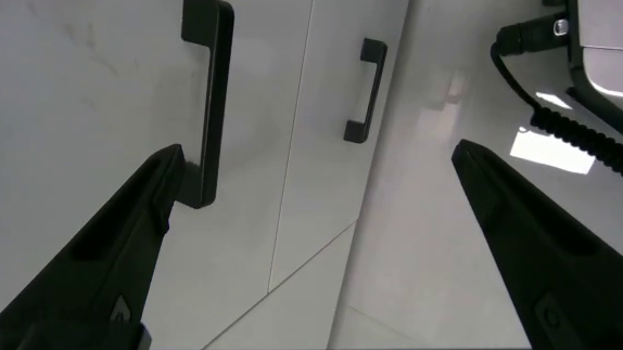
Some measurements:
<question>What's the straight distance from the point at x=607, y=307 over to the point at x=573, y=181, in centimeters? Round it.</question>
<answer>48</answer>
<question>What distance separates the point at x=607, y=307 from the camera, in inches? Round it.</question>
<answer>3</answer>
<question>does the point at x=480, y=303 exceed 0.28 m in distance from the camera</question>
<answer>Yes</answer>
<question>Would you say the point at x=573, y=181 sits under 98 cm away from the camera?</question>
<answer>Yes</answer>
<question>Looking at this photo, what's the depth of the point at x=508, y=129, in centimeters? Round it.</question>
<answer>49</answer>
